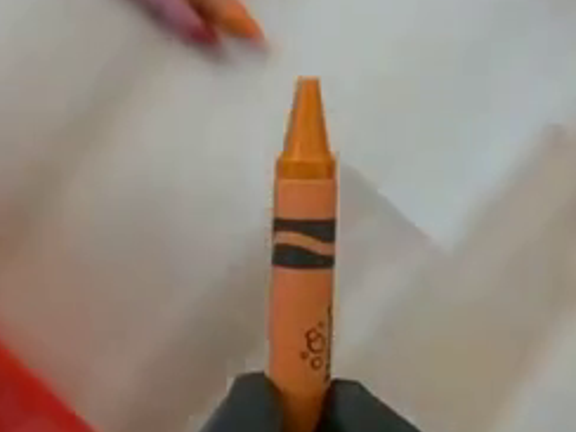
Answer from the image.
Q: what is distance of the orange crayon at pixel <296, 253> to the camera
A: 94mm, roughly.
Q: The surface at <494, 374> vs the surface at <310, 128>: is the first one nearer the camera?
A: No
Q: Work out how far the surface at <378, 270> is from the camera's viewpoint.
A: Depth: 216mm.
